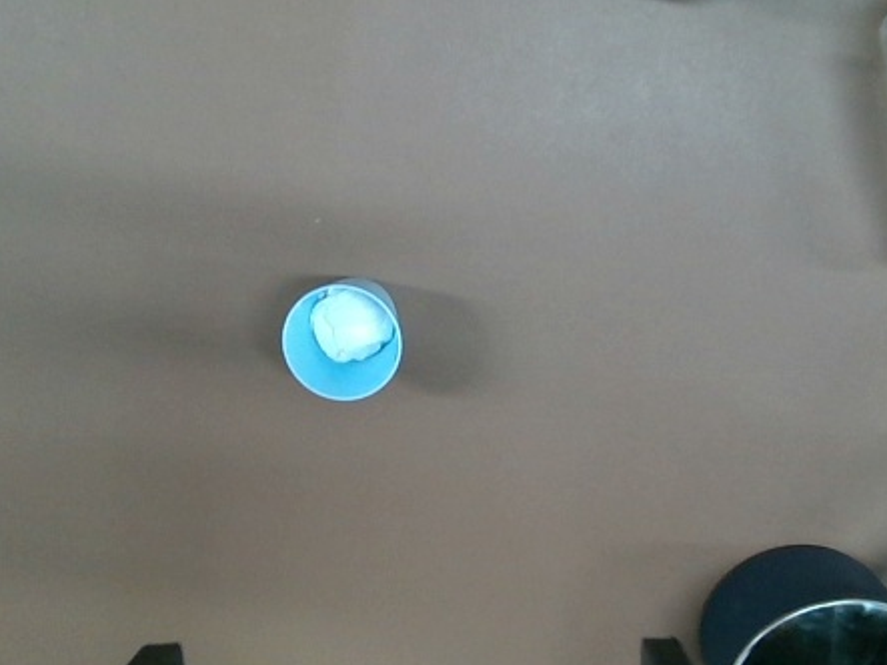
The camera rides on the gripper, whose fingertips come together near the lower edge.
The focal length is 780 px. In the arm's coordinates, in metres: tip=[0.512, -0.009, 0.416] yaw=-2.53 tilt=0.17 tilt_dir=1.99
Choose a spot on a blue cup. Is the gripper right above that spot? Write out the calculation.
Blue cup: at (331, 379)
Going straight down, the gripper lands at: (465, 287)
Gap right in the image ≈ -0.092 m
Gap up in the image ≈ -0.053 m
Image right, in the arm's axes = (cos(yaw), sin(yaw)) = (cos(-2.53), sin(-2.53)) = (-0.819, -0.574)
Image up, in the arm's axes = (-sin(yaw), cos(yaw)) = (0.574, -0.819)
Move = gap right × image right + gap up × image up = -0.092 × (-0.819, -0.574) + (-0.053) × (0.574, -0.819) = (0.045, 0.096) m
New position = tip + move = (0.512, -0.009) + (0.045, 0.096) = (0.557, 0.087) m
Length of the move = √(0.045² + 0.096²) = 0.106 m
Lined up (within 0.02 m)? 0.106 ≥ 0.02, so no
